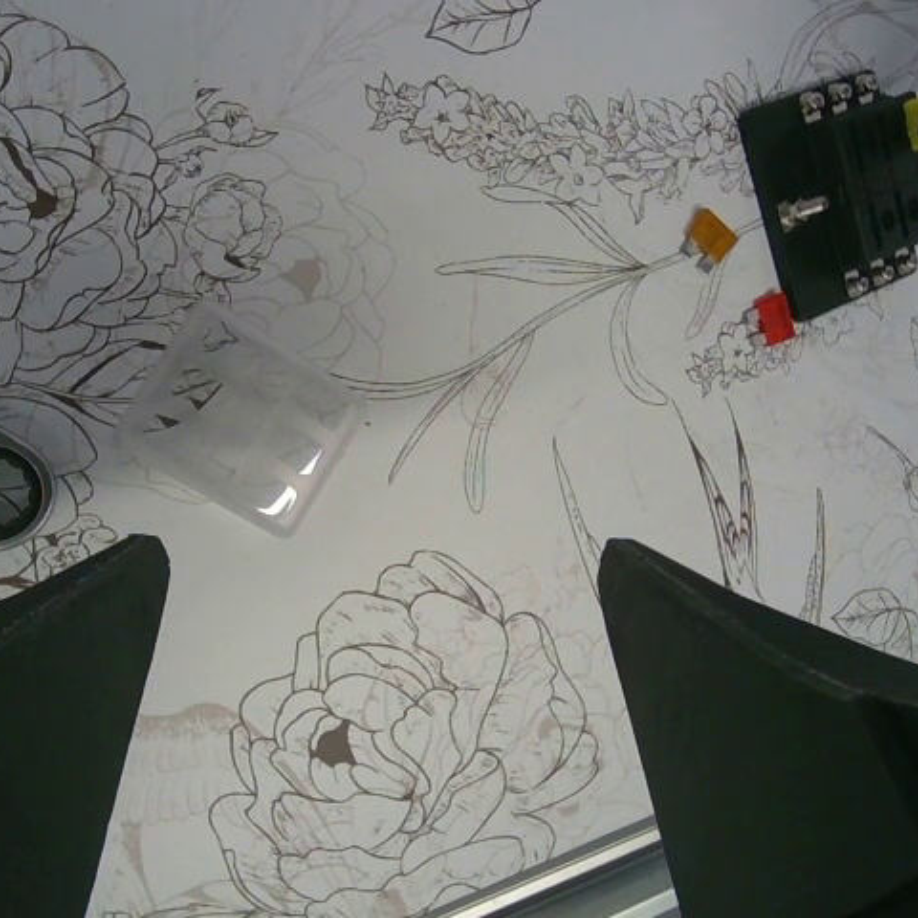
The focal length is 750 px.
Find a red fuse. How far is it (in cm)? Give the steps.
Position in the image: (773, 326)
Edge pixels: (759, 297), (780, 342)
Size in pixels = sqrt((780 - 759)**2 + (342 - 297)**2) = 50 px
Physical size ~ 2.0 cm
Distance from the camera = focal length * physical size / size in pixels = 750 * 2.0 / 50 = 30.0 cm
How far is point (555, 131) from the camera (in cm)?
26.2
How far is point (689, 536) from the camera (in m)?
0.293
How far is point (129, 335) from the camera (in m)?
0.221
